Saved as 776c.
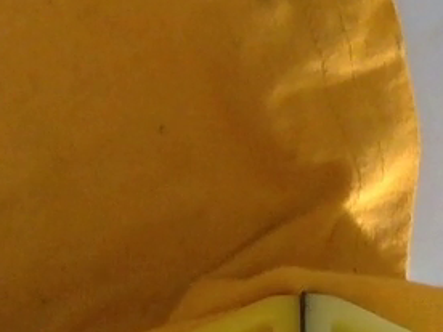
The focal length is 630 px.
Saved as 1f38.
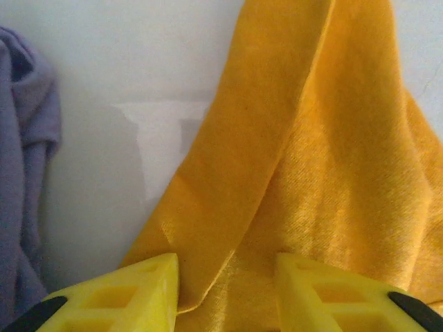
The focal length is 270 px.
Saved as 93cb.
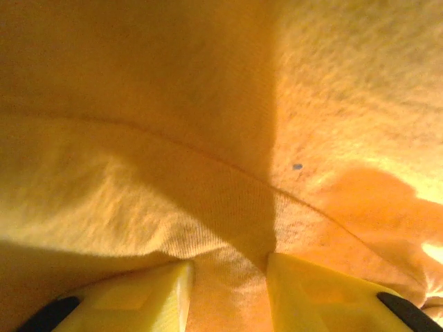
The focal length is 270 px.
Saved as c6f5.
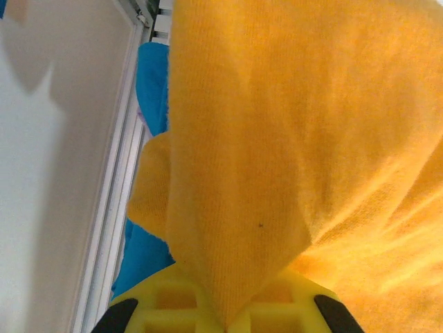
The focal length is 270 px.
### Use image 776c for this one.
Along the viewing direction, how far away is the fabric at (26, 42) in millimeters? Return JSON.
{"result_mm": 121}

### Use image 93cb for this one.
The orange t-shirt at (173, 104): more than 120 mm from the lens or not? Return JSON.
{"result": false}

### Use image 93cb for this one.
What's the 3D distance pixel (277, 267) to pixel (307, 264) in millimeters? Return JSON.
{"result_mm": 9}

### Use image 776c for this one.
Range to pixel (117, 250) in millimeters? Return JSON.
{"result_mm": 131}

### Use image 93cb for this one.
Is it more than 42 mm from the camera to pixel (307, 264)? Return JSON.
{"result": true}

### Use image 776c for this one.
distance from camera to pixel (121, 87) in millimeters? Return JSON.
{"result_mm": 123}

